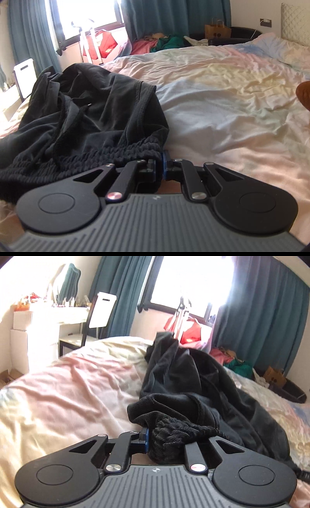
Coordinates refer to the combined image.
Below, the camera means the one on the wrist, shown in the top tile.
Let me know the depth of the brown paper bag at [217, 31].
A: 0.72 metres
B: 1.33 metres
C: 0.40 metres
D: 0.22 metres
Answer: B: 1.33 metres
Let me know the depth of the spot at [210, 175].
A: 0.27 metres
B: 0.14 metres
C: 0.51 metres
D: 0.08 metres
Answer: D: 0.08 metres
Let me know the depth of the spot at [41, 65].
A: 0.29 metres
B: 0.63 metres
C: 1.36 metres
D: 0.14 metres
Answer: C: 1.36 metres
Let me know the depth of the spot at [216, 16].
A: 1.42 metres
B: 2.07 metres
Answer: A: 1.42 metres
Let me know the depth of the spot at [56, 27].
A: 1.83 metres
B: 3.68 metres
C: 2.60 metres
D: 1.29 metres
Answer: D: 1.29 metres
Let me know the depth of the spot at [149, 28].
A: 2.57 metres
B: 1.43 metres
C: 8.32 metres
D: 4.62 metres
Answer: B: 1.43 metres
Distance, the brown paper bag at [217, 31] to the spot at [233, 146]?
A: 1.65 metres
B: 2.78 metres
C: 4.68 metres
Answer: A: 1.65 metres
